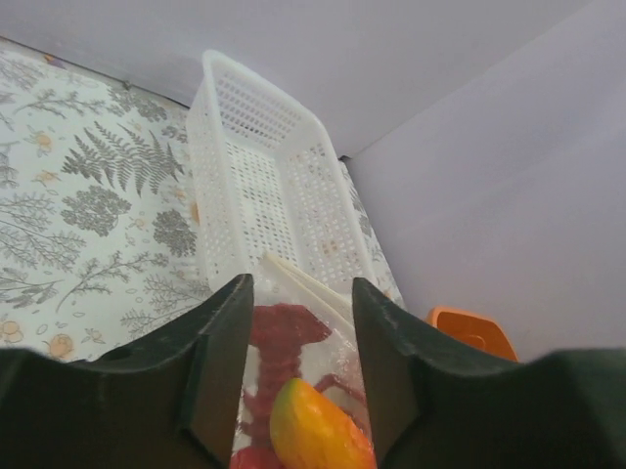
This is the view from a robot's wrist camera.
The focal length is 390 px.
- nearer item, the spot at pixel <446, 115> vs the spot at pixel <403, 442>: the spot at pixel <403, 442>
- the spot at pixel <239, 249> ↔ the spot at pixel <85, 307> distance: 0.146 m
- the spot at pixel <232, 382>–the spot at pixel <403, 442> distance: 0.055 m
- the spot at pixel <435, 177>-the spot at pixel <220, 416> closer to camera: the spot at pixel <220, 416>
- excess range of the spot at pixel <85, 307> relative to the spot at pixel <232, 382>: 0.229 m
